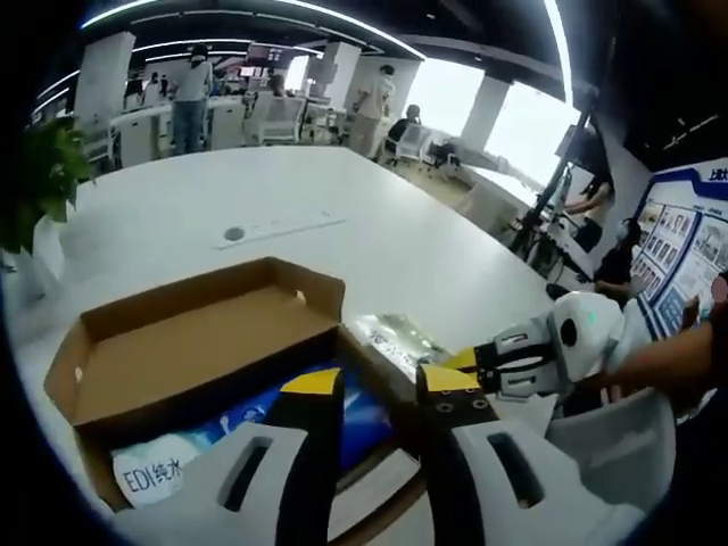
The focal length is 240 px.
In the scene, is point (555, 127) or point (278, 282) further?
point (555, 127)

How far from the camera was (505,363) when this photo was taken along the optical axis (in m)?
0.190

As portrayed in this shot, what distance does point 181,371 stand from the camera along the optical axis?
0.134 meters

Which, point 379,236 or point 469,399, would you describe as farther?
point 379,236

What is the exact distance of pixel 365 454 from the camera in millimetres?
160

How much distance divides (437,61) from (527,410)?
626.5 centimetres

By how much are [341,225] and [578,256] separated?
831 mm

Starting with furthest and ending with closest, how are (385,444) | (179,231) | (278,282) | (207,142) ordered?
(207,142)
(179,231)
(278,282)
(385,444)

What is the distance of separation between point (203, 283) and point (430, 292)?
14.13 inches

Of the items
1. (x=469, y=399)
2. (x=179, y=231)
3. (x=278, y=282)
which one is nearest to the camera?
(x=469, y=399)

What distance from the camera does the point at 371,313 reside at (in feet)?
1.136

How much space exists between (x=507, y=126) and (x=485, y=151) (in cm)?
77.0

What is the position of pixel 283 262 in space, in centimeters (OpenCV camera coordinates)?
(-11.1, -0.2, 28.3)

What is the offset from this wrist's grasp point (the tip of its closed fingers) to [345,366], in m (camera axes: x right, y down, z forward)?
(-0.024, 0.046, 0.086)

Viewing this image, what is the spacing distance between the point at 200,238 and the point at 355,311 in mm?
304

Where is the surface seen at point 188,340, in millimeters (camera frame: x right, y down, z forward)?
(-185, 77, 179)

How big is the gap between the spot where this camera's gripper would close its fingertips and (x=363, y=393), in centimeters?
9.4

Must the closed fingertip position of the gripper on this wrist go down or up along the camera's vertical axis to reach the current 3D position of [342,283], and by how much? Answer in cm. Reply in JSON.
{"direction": "up", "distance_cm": 3.3}

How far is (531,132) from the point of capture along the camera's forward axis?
11.351 ft

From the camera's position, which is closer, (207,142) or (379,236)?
(379,236)

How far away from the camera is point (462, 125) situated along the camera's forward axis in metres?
4.258

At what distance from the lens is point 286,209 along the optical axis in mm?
497

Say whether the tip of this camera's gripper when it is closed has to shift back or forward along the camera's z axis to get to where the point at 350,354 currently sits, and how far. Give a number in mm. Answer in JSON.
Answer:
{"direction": "forward", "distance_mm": 77}

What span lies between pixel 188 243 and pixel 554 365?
20.85 inches

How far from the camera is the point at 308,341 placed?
18.8 centimetres

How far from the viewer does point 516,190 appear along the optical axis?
2.119m

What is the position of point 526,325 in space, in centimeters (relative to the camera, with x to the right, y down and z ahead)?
(14.7, 6.0, 19.5)
